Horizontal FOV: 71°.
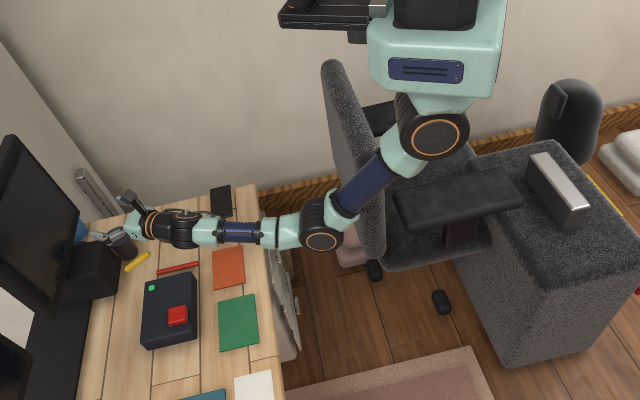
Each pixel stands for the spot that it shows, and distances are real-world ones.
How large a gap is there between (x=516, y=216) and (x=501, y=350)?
1.840 ft

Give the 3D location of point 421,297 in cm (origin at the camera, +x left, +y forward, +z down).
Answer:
(-43.4, 190.3, 41.7)

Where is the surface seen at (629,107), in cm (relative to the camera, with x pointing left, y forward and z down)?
(-161.4, 232.1, -48.2)

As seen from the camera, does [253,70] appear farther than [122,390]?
Yes

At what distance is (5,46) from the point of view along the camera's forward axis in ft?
5.108

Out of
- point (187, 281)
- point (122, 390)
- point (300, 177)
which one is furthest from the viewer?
point (300, 177)

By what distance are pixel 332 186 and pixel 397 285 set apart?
62.9cm

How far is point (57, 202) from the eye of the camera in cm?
115.6

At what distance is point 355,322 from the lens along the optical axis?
1.868m

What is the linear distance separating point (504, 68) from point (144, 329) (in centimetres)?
183.7

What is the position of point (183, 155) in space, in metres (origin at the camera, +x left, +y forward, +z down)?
(0.628, 2.049, -0.205)

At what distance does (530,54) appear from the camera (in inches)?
79.23

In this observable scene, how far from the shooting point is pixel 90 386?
3.545ft

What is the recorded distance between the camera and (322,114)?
203.2cm

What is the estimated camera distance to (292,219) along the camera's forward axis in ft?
3.230

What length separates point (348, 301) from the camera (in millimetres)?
1936

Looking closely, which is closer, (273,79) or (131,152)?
(273,79)

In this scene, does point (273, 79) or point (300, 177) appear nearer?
point (273, 79)

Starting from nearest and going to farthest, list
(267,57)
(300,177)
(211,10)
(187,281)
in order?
(187,281) < (211,10) < (267,57) < (300,177)

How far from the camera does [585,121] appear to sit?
172.0cm

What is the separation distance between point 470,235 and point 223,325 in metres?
0.796

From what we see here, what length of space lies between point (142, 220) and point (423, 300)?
1.278 meters

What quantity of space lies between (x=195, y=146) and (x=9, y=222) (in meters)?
1.114
